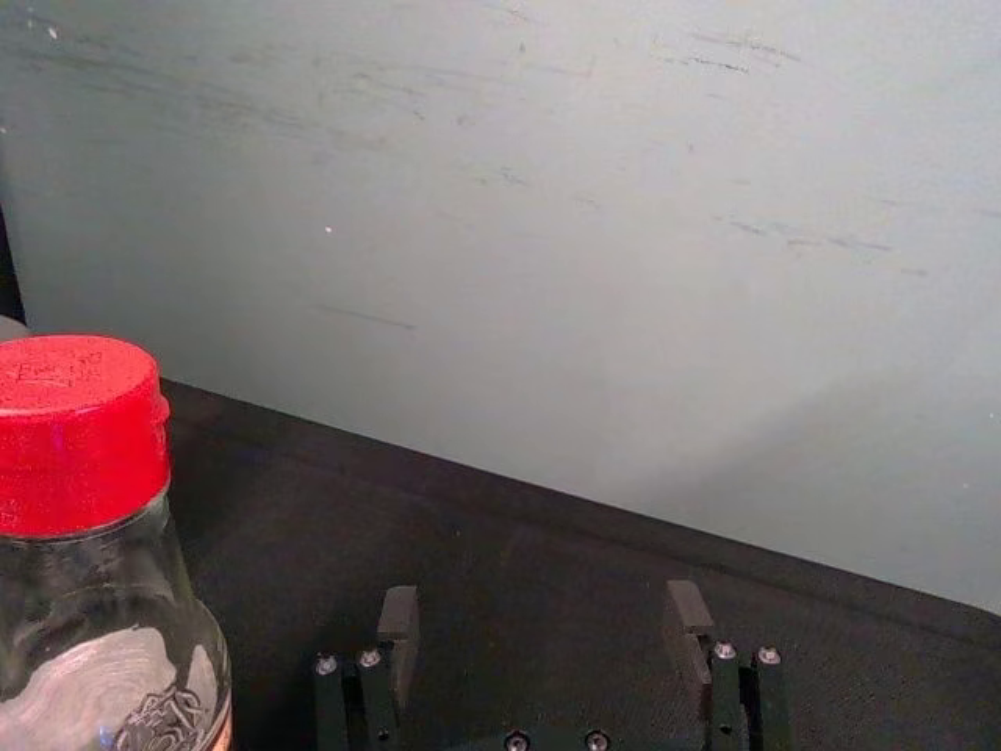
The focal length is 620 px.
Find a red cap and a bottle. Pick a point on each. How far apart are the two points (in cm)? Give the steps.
Red cap: pixel (85, 407), depth ≈ 9.0 cm
Bottle: pixel (110, 543), depth ≈ 10.9 cm
Offset in the image plane ≈ 2.6 cm
Depth offset = 10.9 - 9.0 = 1.9 cm
Total distance = √(offset in the image plane² + depth offset²) = √(2.6² + 1.9²) = 3.2 cm
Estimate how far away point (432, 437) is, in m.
0.744
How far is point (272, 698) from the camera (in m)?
0.238
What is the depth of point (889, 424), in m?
0.619
